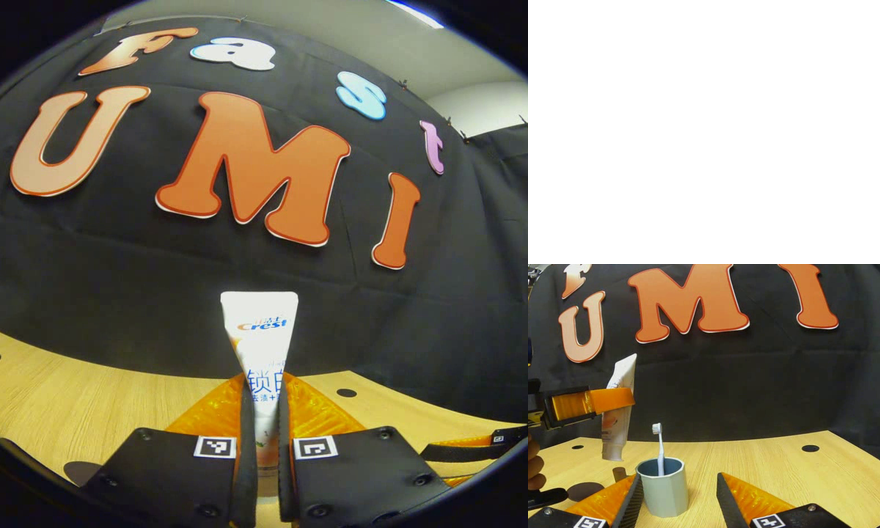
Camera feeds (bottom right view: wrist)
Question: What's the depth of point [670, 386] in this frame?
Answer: About 559mm

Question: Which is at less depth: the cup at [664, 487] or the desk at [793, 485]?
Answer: The cup

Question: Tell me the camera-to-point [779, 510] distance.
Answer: About 79mm

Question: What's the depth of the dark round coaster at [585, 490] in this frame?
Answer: About 267mm

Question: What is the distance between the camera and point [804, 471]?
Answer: About 320mm

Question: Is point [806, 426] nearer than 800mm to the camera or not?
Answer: Yes

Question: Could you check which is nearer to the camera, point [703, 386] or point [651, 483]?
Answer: Point [651, 483]

